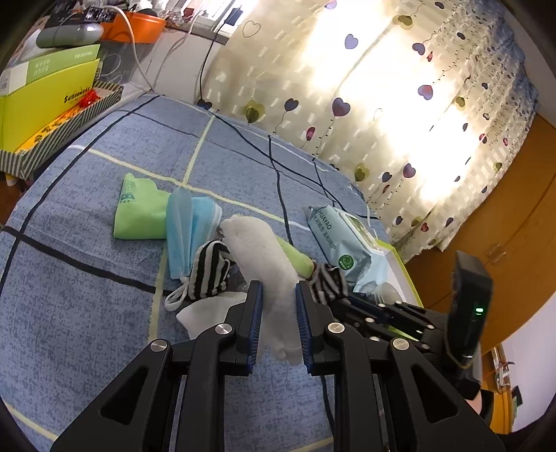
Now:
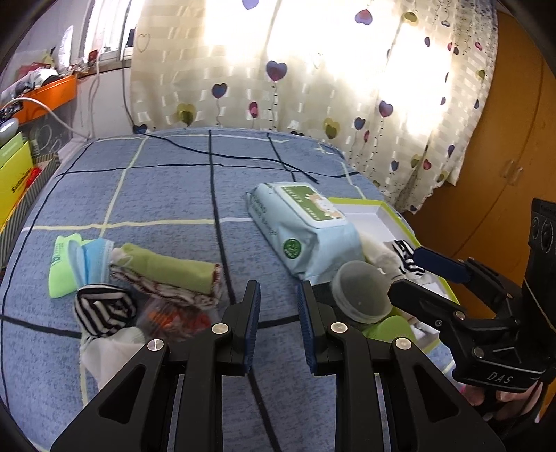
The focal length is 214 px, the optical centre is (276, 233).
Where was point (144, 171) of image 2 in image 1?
[219, 149]
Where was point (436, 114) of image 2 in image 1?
[448, 188]
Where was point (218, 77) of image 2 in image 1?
[294, 93]
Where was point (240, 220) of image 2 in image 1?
[302, 227]
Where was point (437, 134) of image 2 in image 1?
[442, 204]
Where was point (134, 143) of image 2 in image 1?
[203, 116]
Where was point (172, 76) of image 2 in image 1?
[259, 73]
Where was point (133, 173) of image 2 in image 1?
[210, 147]
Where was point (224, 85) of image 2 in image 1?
[296, 102]
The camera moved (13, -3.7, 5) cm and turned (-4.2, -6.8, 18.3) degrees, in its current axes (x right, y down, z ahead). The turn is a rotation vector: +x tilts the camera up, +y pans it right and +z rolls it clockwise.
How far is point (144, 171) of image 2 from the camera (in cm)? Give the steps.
Match in image 1: (219, 149)
Lens distortion: too large to triangulate
Estimated depth ~ 33.0 cm
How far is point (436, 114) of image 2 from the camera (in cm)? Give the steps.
Match in image 1: (448, 188)
Lens distortion: too large to triangulate
Estimated depth ~ 61.5 cm
